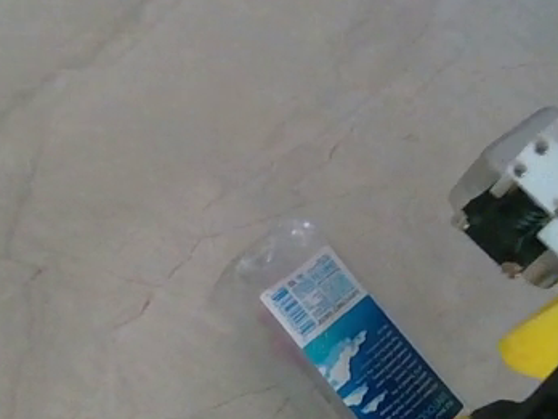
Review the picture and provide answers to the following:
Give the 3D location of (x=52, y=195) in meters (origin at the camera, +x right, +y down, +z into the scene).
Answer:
(-0.114, -0.007, 0.309)

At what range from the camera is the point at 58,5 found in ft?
1.161

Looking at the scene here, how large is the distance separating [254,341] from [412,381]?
8.2 centimetres

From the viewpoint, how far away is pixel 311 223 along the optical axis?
0.344 m

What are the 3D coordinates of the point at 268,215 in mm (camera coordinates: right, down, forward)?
(-6, 4, 339)

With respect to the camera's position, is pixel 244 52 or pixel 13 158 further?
pixel 244 52

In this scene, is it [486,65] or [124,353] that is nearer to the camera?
[124,353]

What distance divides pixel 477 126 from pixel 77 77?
0.239 meters

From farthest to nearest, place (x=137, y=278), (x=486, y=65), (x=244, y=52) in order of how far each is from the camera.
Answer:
(x=486, y=65)
(x=244, y=52)
(x=137, y=278)

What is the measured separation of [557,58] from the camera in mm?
446

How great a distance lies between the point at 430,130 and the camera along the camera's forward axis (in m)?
0.393

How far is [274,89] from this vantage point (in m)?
0.373

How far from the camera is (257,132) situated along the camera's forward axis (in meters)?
0.358

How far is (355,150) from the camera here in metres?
0.372

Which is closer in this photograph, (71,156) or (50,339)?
(50,339)

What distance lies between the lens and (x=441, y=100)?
0.405 m

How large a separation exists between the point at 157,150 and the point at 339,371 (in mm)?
154

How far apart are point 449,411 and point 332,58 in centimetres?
22.1

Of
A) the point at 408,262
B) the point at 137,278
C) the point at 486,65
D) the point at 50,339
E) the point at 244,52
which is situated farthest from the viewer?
the point at 486,65

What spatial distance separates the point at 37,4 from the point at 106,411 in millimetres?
228

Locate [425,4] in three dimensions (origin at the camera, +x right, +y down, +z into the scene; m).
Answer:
(0.094, -0.132, 0.432)

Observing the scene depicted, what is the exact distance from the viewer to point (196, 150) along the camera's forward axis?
13.50 inches

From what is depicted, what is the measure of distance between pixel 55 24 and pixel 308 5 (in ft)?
0.506
